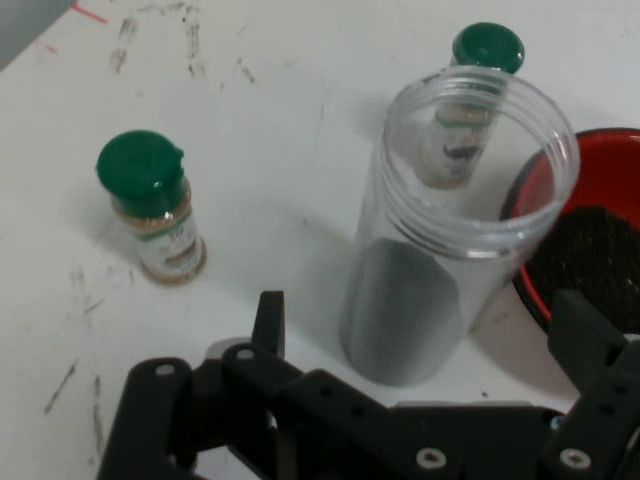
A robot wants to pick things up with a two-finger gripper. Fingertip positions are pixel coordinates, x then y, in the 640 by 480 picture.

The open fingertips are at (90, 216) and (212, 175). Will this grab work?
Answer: Yes

